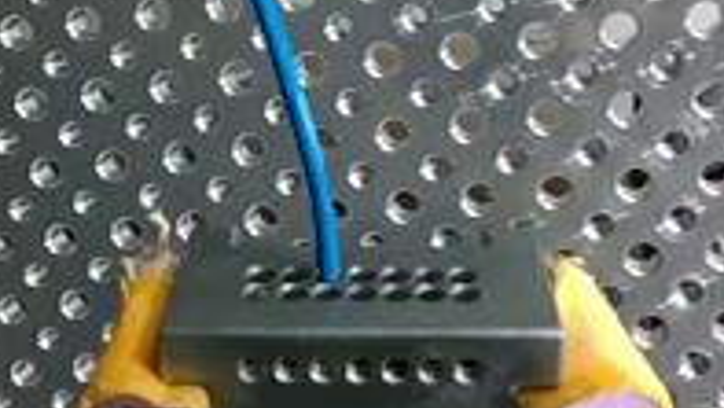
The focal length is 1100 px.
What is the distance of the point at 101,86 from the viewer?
304 millimetres

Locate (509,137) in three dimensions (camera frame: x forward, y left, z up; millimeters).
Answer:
(286, -38, 17)

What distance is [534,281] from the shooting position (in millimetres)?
118

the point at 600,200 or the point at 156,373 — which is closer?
the point at 156,373

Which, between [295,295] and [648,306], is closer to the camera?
[295,295]

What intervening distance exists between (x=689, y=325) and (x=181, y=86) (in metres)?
0.149

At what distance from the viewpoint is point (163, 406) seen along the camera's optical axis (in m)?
0.111

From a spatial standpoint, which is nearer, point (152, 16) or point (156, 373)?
point (156, 373)

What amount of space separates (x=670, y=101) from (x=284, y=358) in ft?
0.626

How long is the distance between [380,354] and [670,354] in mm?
203

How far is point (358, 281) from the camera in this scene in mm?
119

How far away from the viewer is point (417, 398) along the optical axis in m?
0.112

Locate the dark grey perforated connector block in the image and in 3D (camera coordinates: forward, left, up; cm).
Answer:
(362, 343), at (11.0, 0.0, -1.4)

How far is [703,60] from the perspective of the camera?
0.273 m

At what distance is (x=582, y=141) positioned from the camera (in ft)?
0.936

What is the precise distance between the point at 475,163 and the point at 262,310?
18.2cm

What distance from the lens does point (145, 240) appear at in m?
0.313

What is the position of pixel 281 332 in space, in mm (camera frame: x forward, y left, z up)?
(111, 8, -13)
